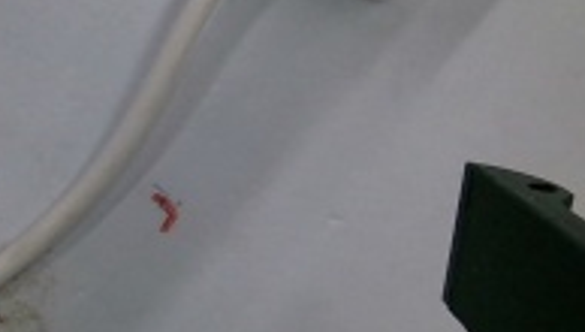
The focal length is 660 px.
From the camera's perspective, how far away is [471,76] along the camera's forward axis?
0.667 feet

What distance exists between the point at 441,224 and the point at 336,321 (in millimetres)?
42

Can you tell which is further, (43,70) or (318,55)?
(318,55)

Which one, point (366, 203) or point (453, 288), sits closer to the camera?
point (453, 288)

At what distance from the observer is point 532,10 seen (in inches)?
8.18

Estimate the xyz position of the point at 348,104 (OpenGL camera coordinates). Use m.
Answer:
(0.015, 0.017, -0.194)

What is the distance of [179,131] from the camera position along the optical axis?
0.181 meters

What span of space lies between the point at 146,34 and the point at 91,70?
0.059 feet

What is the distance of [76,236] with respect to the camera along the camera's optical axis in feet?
0.569

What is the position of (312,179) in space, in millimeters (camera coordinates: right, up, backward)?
(5, -4, -191)

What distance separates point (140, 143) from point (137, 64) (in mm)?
22

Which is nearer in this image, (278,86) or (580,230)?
(580,230)

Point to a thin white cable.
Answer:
(149,125)

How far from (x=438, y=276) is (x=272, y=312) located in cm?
5.0

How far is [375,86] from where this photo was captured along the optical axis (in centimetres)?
19.6

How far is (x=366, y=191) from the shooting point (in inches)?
7.69

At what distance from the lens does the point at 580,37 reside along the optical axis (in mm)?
212

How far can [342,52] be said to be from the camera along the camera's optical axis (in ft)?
0.633
